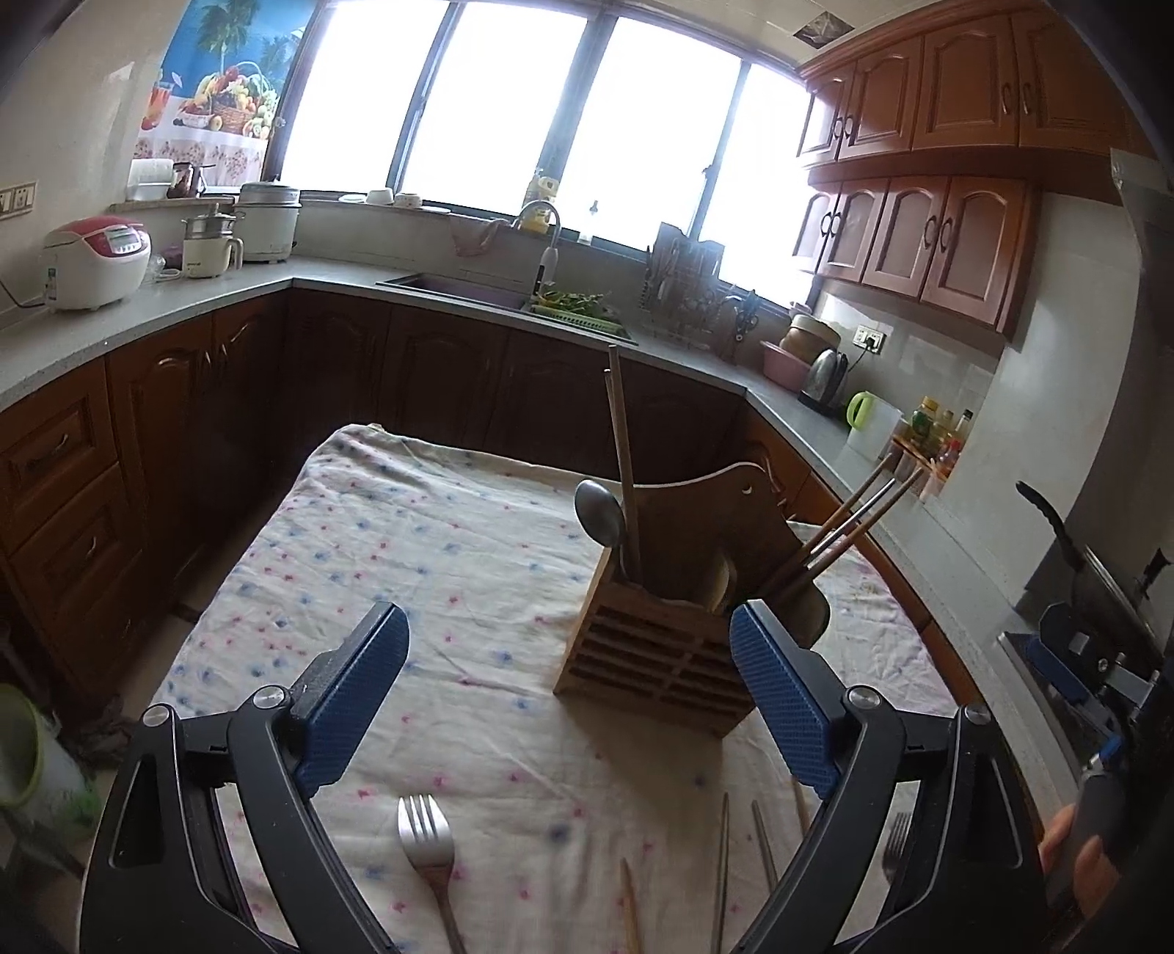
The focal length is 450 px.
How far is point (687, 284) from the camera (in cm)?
146.6
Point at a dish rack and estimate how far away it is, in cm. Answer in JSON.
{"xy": [690, 293], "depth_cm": 147.7}
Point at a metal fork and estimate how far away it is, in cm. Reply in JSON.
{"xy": [429, 844], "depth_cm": 17.4}
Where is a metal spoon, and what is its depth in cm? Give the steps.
Location: (601, 514)
Edge pixels: (580, 482), (619, 545)
Apparent span = √((619 − 580)² + (545 − 482)²) = 74 px
Real span ≈ 3.8 cm
Depth = focal length × real span ÷ apparent span = 450 × 3.8 ÷ 74 = 23.1 cm
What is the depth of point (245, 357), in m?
0.99
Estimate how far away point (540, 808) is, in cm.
22.0
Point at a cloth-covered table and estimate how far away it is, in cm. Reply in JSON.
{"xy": [411, 558], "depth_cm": 37.8}
